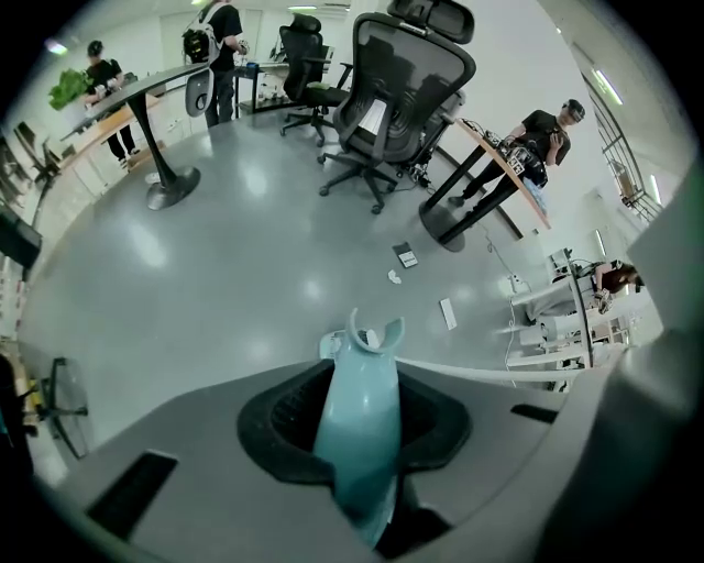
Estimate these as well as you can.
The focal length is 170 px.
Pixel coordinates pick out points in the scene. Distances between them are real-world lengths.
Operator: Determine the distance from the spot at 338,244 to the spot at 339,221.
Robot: 18.7 cm
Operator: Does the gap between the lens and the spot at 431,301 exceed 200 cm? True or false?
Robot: false
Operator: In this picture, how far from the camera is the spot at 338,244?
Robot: 100.3 cm
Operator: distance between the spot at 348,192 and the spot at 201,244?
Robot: 105.0 cm
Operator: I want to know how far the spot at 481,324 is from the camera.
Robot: 118.4 cm
